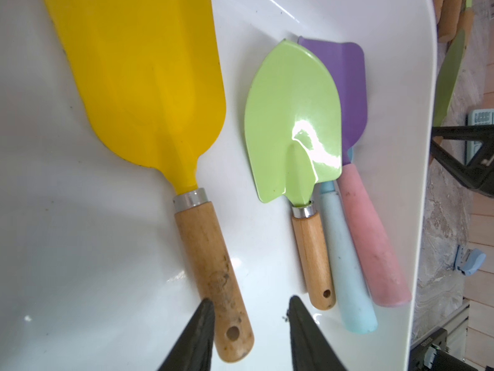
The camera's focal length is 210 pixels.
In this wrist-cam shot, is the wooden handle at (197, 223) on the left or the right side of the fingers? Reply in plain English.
The answer is left.
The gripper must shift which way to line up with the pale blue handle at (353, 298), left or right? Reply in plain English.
Confirmed: right.
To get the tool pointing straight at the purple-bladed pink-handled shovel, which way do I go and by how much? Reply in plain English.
0.077 metres right and 0.099 metres up to line up with the purple-bladed pink-handled shovel.
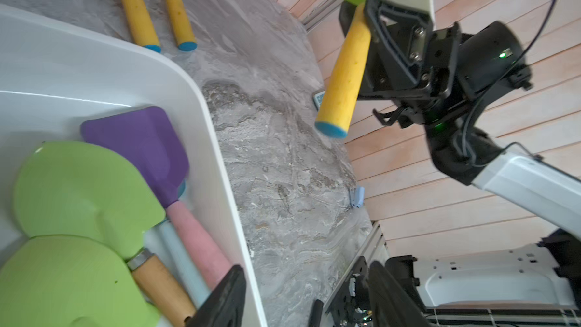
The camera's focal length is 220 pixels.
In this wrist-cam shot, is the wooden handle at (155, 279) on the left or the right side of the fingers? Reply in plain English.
The answer is left.
